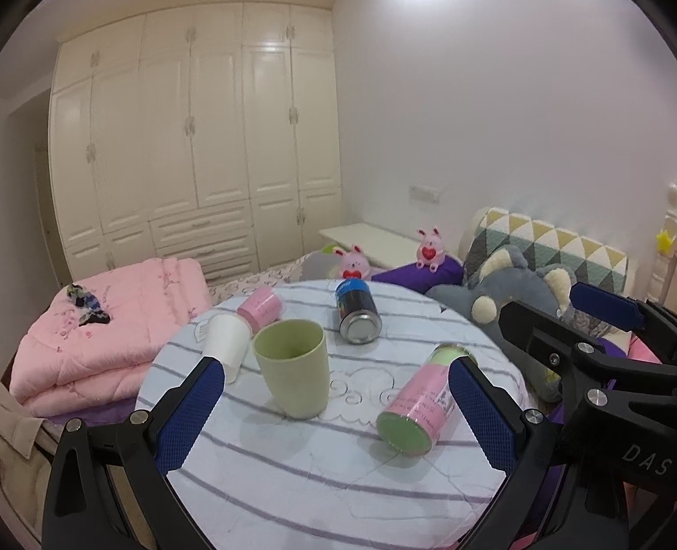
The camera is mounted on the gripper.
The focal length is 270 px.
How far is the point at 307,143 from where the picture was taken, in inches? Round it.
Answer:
78 inches
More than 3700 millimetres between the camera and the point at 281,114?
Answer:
no
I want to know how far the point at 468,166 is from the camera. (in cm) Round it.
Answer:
115 centimetres
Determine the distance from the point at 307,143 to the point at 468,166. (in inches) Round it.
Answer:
52 inches
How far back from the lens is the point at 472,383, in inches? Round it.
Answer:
3 inches
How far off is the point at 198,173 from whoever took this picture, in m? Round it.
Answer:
1.66 metres
